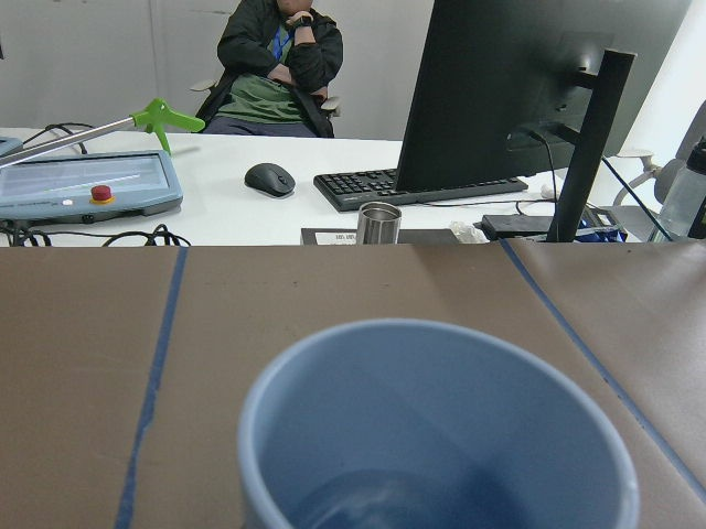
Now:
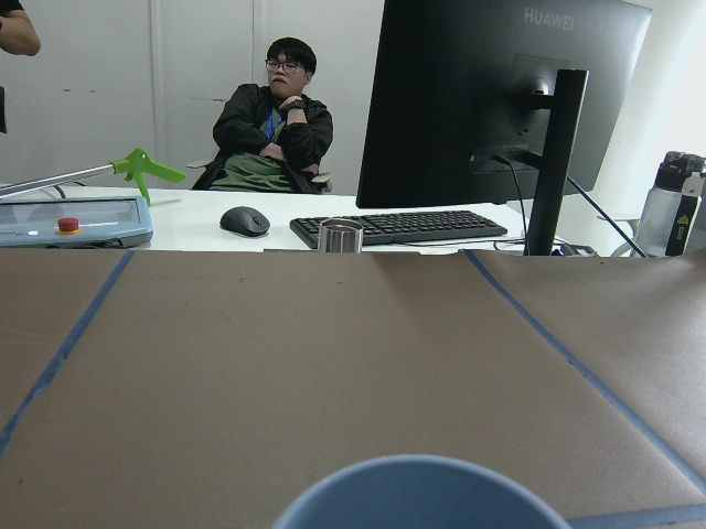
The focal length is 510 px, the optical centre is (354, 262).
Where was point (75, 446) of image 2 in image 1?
[194, 492]
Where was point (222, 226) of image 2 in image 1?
[247, 183]
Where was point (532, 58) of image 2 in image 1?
[578, 35]
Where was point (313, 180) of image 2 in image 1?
[323, 106]
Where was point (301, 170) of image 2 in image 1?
[310, 94]
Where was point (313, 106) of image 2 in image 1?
[323, 22]
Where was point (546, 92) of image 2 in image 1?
[589, 68]
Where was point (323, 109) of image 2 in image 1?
[333, 26]
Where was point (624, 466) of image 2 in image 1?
[656, 499]
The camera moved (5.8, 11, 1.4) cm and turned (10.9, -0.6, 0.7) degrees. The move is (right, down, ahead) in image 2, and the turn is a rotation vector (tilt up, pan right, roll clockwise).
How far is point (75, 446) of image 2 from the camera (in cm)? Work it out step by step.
Same point in image 1: (194, 492)
Lens distortion: small
With the camera's turn undone = (194, 492) rotated by (-10.9, 0.6, -0.7) degrees = (186, 623)
Shift in y = 623 − 446 = 177 px
Pixels from centre = 623 − 262 = 361 px
Depth = (focal length × move down − pixels from centre × move ahead) ÷ shift = (510 × 11 − 361 × 1.4) ÷ 177 = (5610 − 505.4) ÷ 177 = 5104.6 ÷ 177 = 28.8 cm
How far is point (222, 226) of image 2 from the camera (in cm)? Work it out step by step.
Same point in image 1: (247, 183)
Lens distortion: small
With the camera's turn undone = (247, 183) rotated by (-10.9, 0.6, -0.7) degrees = (253, 282)
Shift in y = 282 − 226 = 56 px
Pixels from centre = 282 − 262 = 20 px
Depth = (focal length × move down − pixels from centre × move ahead) ÷ shift = (510 × 11 − 20 × 1.4) ÷ 56 = (5610 − 28) ÷ 56 = 5582 ÷ 56 = 99.7 cm
